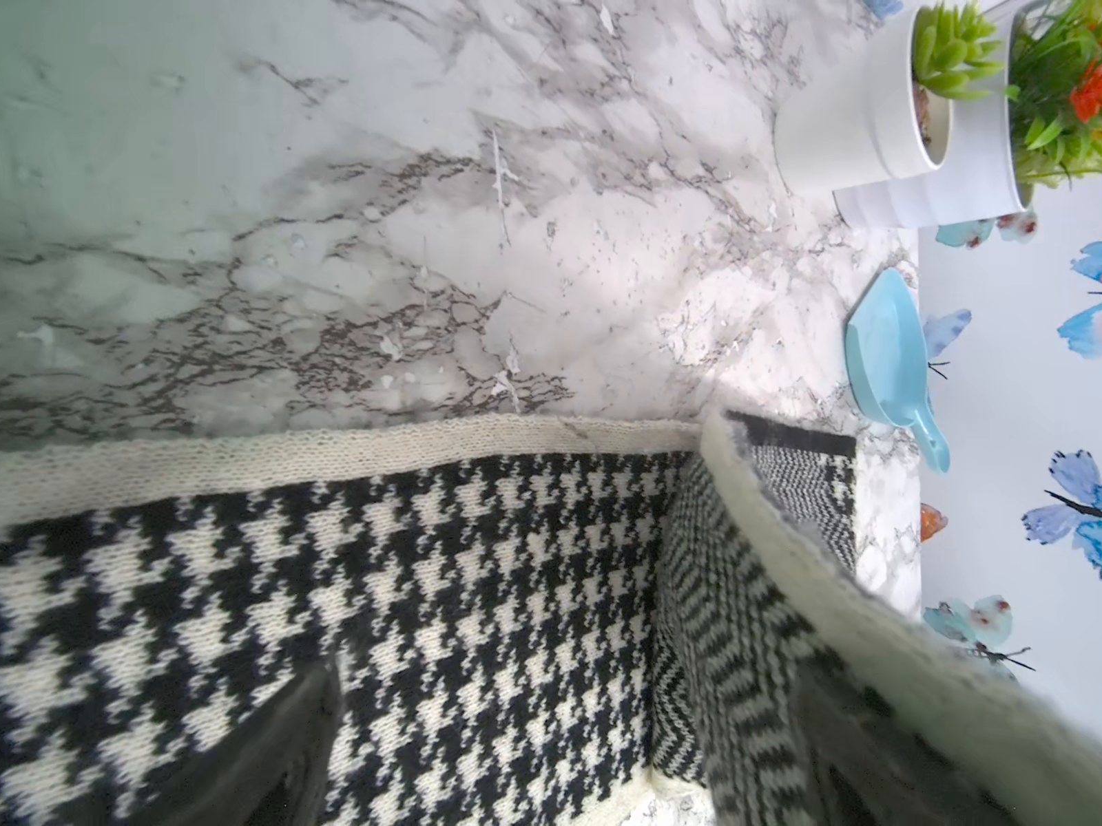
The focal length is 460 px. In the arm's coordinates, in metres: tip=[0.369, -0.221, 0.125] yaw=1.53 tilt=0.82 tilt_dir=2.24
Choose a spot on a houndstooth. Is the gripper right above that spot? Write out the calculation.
Houndstooth: at (388, 571)
Where the gripper would land: (381, 569)
Offset right in the image ≈ 0.002 m
Offset up in the image ≈ -0.001 m
Image right, in the arm's axes = (cos(yaw), sin(yaw)) = (cos(1.53), sin(1.53)) = (0.041, 0.999)
Image up, in the arm's axes = (-sin(yaw), cos(yaw)) = (-0.999, 0.041)
Move = offset right * image right + offset up * image up = 0.002 * (0.041, 0.999) + (-0.001) * (-0.999, 0.041) = (0.001, 0.002) m
Goal = tip + move = (0.369, -0.221) + (0.001, 0.002) = (0.370, -0.219) m
Length of the move = sqrt(0.001^2 + 0.002^2) = 0.002 m
Lined up (within 0.02 m)? 0.002 < 0.02, so yes
